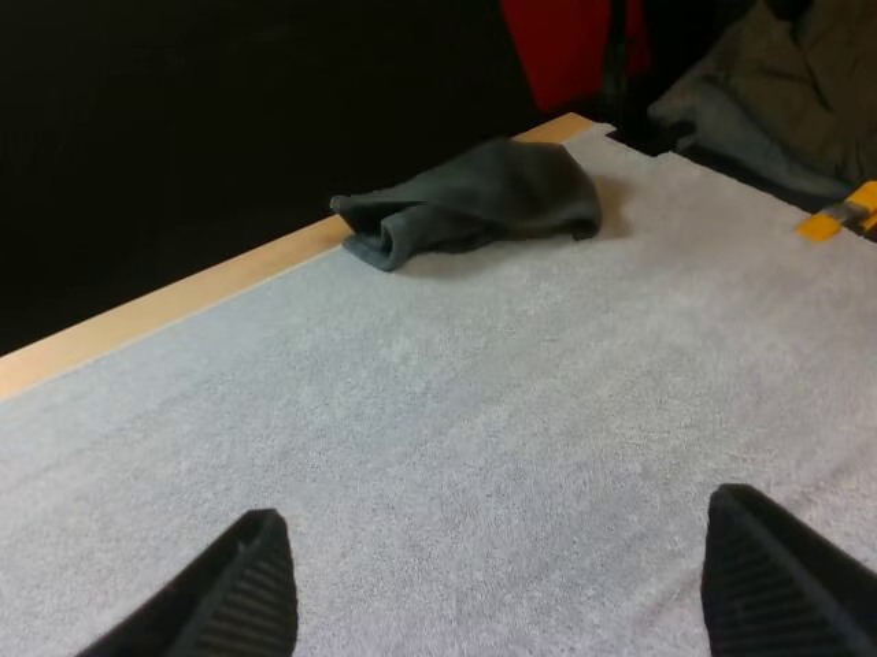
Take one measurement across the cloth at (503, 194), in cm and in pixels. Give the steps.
Actual span ≈ 22.8 cm
Opposite edges: (345, 221), (590, 180)
Span in the image = √((590 − 345)² + (221 − 180)²) = 248 px
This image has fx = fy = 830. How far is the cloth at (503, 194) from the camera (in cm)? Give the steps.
Distance from the camera = focal length × actual span ÷ span in the image = 830 × 22.8 ÷ 248 = 76.3 cm
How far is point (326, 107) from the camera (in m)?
0.85
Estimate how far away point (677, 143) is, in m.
0.89
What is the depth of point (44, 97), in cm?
70.6
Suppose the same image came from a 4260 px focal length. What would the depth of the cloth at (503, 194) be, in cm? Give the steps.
Distance from the camera = focal length × actual span ÷ span in the image = 4260 × 22.8 ÷ 248 = 391.6 cm
